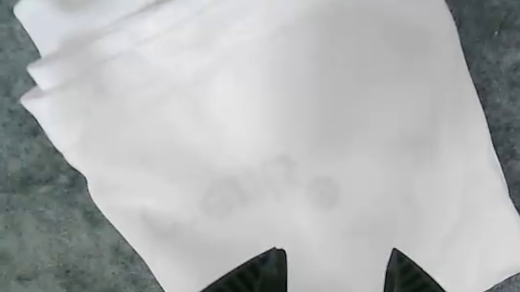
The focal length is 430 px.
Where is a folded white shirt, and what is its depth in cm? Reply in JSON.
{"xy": [279, 124], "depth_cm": 17.0}
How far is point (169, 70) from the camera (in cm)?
16.4
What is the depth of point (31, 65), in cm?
16.3
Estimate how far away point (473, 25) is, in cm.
16.5
